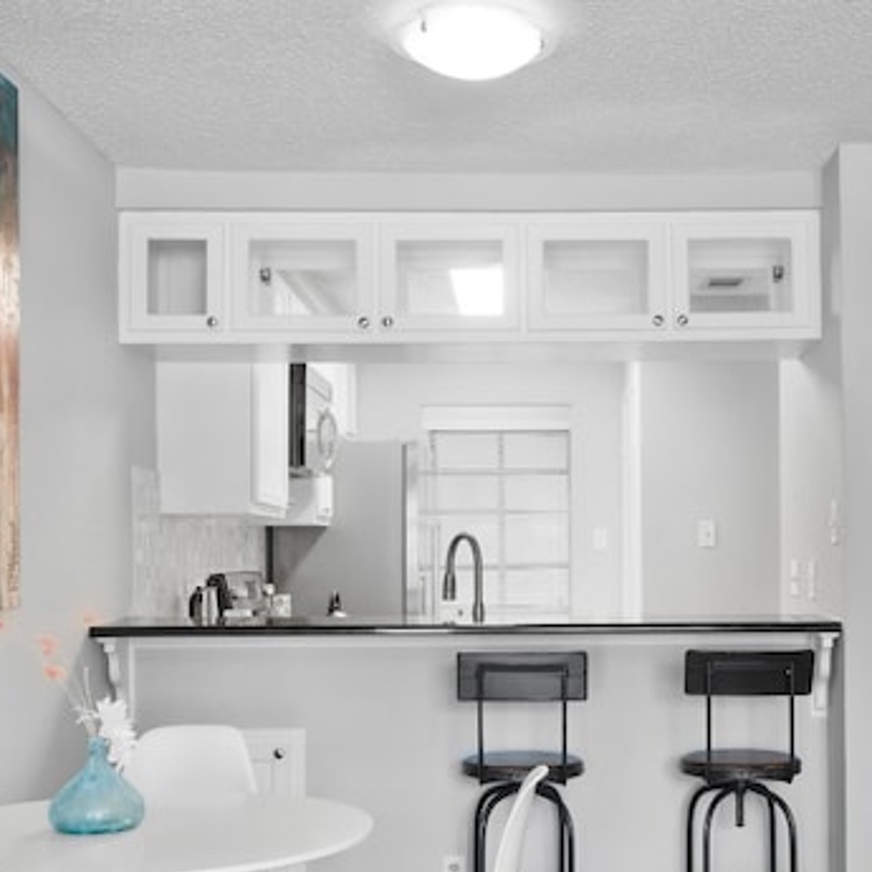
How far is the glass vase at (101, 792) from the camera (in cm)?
235.7
